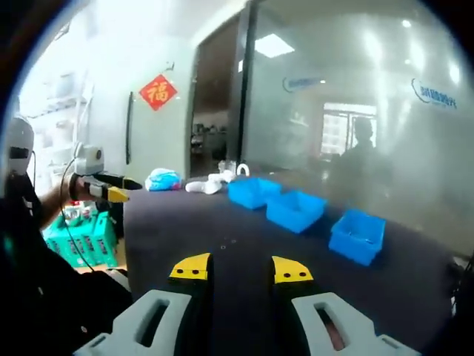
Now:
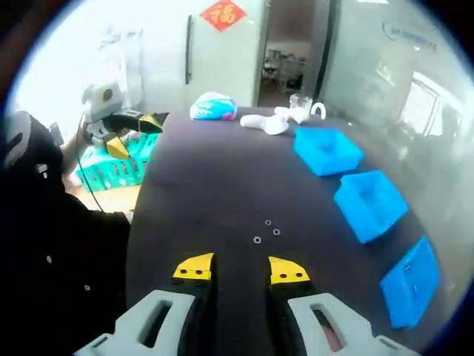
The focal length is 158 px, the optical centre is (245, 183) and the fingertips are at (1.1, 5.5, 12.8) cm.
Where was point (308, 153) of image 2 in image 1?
[241, 197]
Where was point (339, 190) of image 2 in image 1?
[269, 210]
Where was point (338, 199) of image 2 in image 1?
[270, 216]
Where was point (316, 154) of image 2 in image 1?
[247, 196]
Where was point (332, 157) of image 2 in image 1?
[259, 194]
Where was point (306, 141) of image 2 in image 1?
[238, 189]
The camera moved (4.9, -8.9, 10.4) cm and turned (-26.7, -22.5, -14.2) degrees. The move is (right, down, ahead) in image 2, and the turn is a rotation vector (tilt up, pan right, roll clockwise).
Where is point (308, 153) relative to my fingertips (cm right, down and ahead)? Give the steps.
In image 1: (241, 197)
Lens distortion: too large to triangulate
Estimated depth ≈ 32.1 cm
Right of the camera ≈ 13.8 cm
Down from the camera ≈ -6.7 cm
Offset = (right, down, depth) − fingertips = (13.8, -6.7, 32.1) − (1.1, 5.5, 12.8) = (12.7, -12.2, 19.3) cm
Between the fingers? no
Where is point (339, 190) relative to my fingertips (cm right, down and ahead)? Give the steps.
In image 1: (269, 210)
Lens distortion: significant, but it mostly cancels in the depth
Without the rotation = (269, 210) rotated by (26.7, 22.5, 14.2) degrees = (343, 148)
Shift in y = 148 − 190 = -42 px
Pixels from centre = 148 − 183 = -35 px
Depth = (focal length × move down − pixels from centre × move ahead) / shift = (158 × (-8.9) − (-35) × 10.4) / (-42) = (-1406.2 − (-364)) / (-42) = -1042.2 / (-42) = 24.8 cm
Right of the camera ≈ 17.1 cm
Down from the camera ≈ 1.2 cm
Offset = (right, down, depth) − fingertips = (17.1, 1.2, 24.8) − (1.1, 5.5, 12.8) = (16.0, -4.3, 12.0) cm
Between the fingers? no
